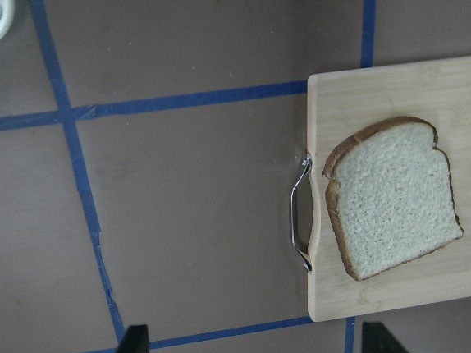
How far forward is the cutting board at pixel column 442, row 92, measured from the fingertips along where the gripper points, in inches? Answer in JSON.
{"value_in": 6.3}

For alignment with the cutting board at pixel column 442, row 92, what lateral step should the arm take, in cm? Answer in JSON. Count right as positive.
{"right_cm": 16.2}

